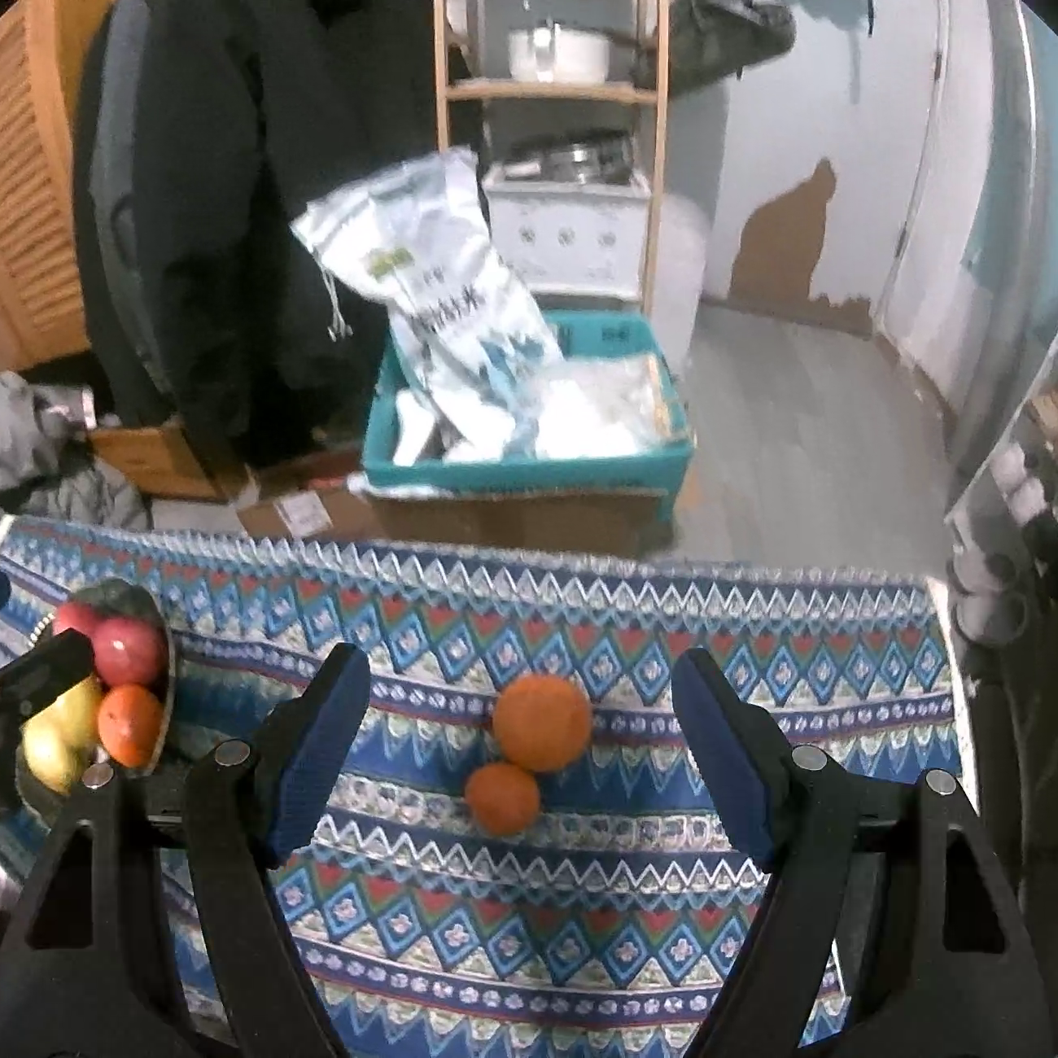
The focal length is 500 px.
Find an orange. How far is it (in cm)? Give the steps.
Pixel: (541, 721)
Endpoints: (492, 723), (592, 723)
Span in pixels = 592 - 492 = 100 px
Actual span ≈ 6.2 cm
Distance = focal length · actual span / span in pixels = 500 · 6.2 / 100 = 31.0 cm
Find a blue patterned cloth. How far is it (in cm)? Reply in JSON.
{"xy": [596, 931], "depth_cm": 24.0}
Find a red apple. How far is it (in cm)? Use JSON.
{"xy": [130, 652], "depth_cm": 30.0}
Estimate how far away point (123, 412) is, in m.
0.591
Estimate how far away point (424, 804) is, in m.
0.297
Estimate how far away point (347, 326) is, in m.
0.508
